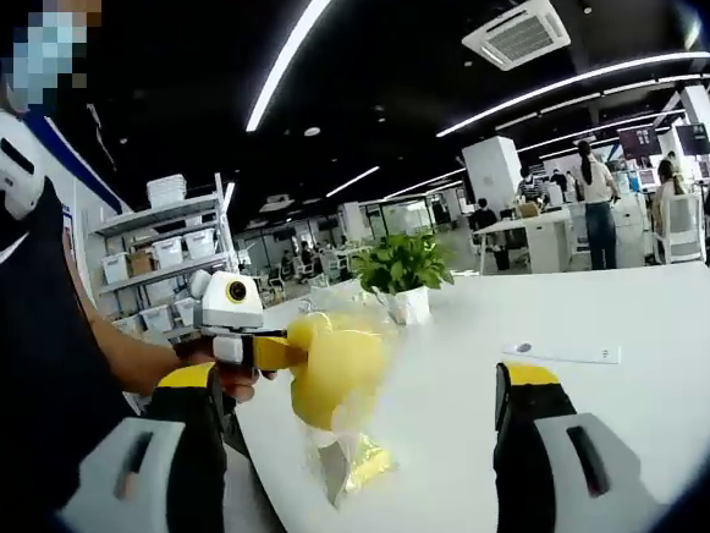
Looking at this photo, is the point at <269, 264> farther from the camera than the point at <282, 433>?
yep
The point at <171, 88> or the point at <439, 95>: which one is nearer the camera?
the point at <171, 88>
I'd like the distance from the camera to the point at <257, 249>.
about 5.50 meters
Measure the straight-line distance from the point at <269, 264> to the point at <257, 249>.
about 0.44 meters
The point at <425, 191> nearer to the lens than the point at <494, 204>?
nope
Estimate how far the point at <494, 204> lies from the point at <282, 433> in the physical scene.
about 5.34 meters
